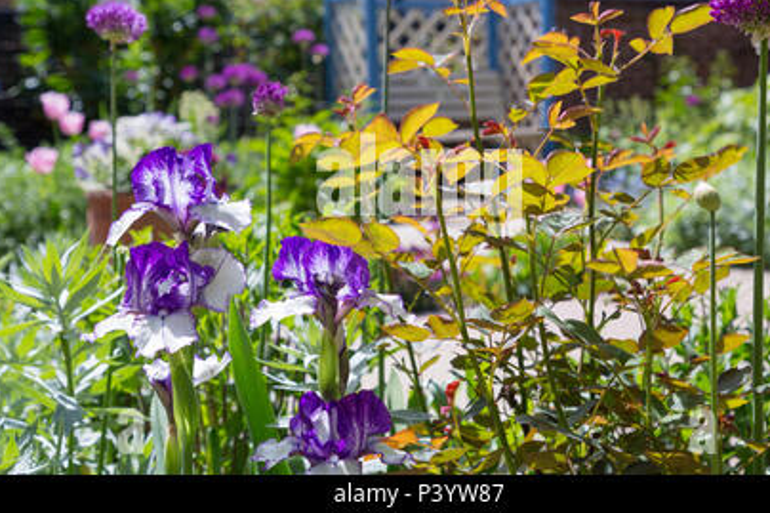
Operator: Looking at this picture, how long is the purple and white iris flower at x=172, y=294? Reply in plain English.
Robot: 12.0 cm end to end.
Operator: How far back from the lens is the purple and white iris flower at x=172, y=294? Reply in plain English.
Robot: Around 100.6 cm.
